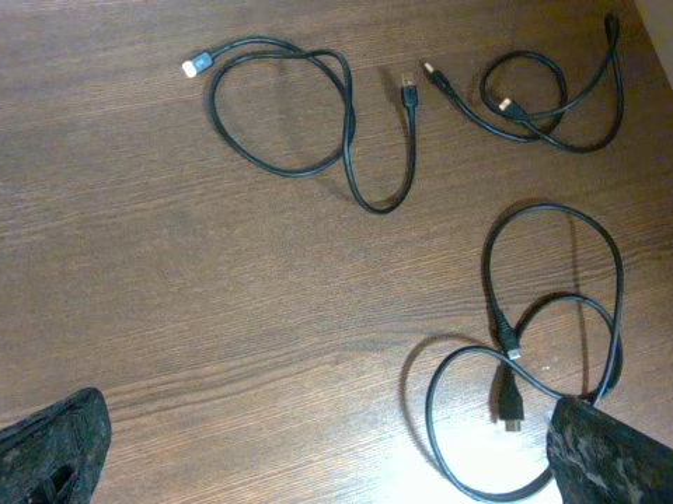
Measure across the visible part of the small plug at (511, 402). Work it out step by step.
Real size ≈ 5.4 cm
Edge pixels: (511, 370), (511, 430)
Size in pixels = 430 - 370 = 60 px
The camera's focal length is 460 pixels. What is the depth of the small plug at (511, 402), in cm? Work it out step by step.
Depth = focal length × real size / size in pixels = 460 × 5.4 / 60 = 41.4 cm
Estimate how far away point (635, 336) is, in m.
0.458
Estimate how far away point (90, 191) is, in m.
0.400
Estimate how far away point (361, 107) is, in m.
0.461
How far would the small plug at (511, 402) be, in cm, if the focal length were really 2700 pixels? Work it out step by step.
Depth = focal length × real size / size in pixels = 2700 × 5.4 / 60 = 243.0 cm
